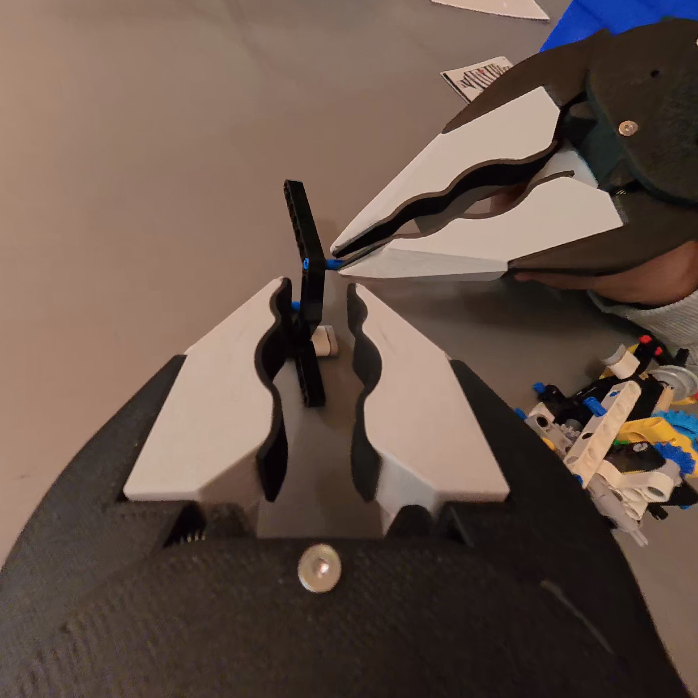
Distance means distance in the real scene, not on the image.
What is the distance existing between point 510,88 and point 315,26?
22.5 centimetres

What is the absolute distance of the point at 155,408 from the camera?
0.256ft

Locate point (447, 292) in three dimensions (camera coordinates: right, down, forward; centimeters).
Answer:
(5.8, -3.5, 21.7)

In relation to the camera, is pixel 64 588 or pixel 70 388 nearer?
pixel 64 588

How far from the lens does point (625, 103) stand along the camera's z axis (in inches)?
5.11

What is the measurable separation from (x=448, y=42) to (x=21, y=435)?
1.433 ft

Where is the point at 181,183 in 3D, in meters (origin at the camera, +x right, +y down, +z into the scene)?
(-0.090, -0.089, 0.181)

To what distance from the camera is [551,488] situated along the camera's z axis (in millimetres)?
69

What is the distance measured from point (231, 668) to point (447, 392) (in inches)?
2.48

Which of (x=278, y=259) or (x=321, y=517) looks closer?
(x=321, y=517)

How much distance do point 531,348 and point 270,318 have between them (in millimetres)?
176

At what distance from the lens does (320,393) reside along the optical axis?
0.528ft

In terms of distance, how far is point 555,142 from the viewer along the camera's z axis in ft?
0.442

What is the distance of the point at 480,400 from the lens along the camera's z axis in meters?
0.086

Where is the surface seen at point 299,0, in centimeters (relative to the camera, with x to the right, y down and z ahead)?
(-4.2, -29.0, 27.6)

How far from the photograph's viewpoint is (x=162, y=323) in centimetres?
15.4

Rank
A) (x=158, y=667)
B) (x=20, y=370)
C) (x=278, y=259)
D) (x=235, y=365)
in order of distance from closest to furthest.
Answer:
(x=158, y=667) < (x=235, y=365) < (x=20, y=370) < (x=278, y=259)

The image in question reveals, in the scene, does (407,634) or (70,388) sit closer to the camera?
(407,634)

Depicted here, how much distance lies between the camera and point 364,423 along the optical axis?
7.8 centimetres

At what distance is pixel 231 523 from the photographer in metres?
0.059

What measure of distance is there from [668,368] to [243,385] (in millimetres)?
217

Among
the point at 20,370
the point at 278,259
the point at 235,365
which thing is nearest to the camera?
the point at 235,365

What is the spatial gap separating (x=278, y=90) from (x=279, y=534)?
263 millimetres
